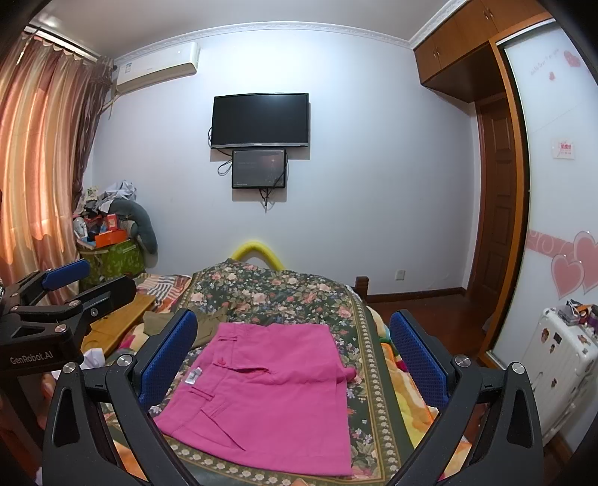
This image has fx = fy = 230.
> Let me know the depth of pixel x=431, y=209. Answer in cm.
177
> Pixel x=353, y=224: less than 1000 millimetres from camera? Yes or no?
No
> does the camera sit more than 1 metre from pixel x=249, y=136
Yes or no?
Yes
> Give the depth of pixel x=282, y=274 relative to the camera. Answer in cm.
106
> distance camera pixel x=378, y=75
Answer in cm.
147
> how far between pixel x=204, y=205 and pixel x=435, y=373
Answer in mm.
1827
